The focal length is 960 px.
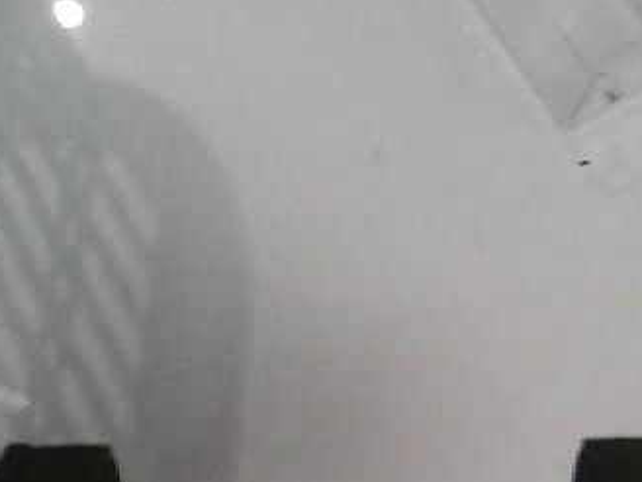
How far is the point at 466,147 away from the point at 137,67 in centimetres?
11.8

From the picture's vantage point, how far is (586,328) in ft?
1.03

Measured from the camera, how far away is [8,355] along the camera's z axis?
0.30 meters

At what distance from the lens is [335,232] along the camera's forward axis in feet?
1.05

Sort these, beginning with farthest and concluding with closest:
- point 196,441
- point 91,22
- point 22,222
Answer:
point 91,22, point 22,222, point 196,441

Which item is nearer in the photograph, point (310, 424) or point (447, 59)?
point (310, 424)

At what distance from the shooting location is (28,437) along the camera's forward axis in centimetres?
29.9

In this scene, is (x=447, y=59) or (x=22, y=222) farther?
(x=447, y=59)

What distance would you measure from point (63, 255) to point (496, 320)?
0.14 metres

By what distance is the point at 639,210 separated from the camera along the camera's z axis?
1.074 feet

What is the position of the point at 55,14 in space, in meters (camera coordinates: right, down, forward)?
(-0.094, -0.080, 0.344)

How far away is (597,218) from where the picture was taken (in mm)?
326

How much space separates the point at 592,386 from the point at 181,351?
132mm

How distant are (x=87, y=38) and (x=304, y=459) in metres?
0.17

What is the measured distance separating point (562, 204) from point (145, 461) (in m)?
0.16

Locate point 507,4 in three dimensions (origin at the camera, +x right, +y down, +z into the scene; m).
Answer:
(0.068, -0.085, 0.351)

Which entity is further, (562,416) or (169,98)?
(169,98)

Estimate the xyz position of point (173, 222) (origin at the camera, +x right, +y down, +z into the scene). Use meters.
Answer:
(-0.049, -0.006, 0.321)

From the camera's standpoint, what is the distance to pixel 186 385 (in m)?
0.30

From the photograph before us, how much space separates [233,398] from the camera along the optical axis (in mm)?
303

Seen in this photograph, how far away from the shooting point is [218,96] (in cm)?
33.6

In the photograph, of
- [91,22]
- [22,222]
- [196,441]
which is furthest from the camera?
[91,22]

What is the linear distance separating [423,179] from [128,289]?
10.6 centimetres
